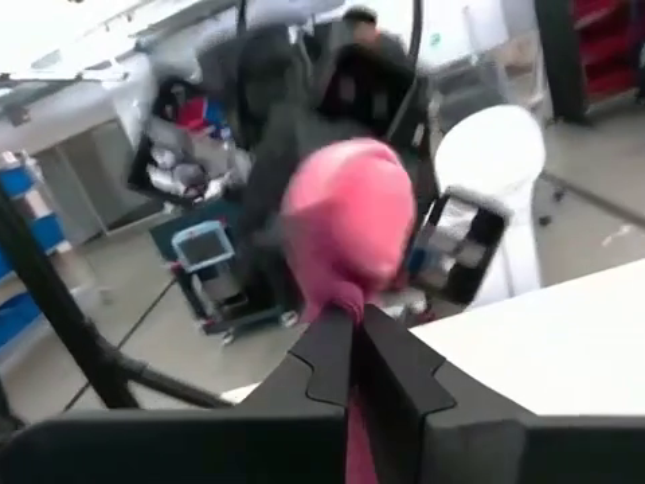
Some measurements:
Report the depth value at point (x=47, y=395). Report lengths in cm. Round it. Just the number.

294

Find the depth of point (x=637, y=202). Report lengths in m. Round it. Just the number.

2.52

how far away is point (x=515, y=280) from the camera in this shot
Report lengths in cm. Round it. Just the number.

189

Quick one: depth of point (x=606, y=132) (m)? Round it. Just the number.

3.67

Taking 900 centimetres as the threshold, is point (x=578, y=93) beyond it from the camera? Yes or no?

No

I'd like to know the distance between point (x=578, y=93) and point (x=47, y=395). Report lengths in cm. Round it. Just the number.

492

